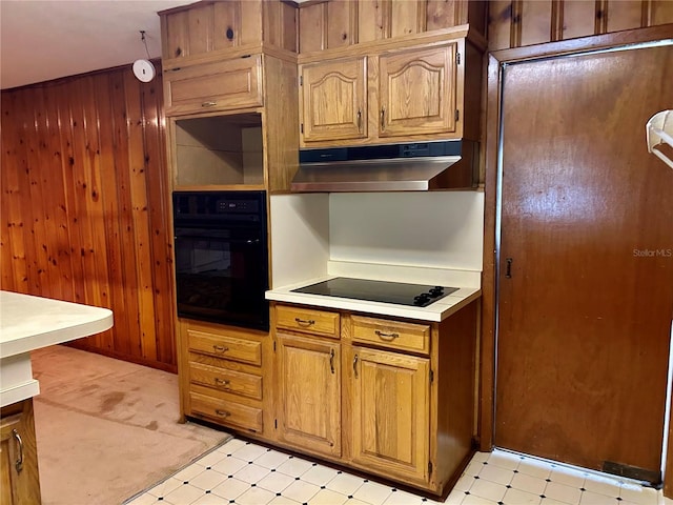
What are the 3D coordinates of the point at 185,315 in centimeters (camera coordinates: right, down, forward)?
(-90, 37, 300)

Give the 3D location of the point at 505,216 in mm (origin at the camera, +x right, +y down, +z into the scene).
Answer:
(886, -190, 2643)

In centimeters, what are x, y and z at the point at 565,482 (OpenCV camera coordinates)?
(113, 114, 250)

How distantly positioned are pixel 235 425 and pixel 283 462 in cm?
39

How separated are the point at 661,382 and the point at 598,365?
0.88 feet

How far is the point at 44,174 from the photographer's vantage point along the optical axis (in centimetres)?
454

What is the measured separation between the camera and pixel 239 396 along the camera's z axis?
2.87 m

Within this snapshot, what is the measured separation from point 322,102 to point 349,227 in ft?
2.58

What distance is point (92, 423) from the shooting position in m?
3.14

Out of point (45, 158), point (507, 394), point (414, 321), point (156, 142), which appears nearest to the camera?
point (414, 321)

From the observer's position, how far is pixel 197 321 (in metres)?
2.98

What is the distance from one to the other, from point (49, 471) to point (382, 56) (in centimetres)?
271

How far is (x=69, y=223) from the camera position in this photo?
4449 millimetres

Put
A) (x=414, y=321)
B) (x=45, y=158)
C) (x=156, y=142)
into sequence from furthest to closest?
(x=45, y=158) → (x=156, y=142) → (x=414, y=321)

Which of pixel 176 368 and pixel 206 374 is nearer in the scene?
pixel 206 374

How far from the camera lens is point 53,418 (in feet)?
10.5

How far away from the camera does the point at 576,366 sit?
2.55 metres

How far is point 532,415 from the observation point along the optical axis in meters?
2.69

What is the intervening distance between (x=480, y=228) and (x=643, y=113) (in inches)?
35.6

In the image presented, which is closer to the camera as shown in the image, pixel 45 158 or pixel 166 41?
pixel 166 41

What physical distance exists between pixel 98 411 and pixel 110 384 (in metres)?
0.49

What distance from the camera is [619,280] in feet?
7.93
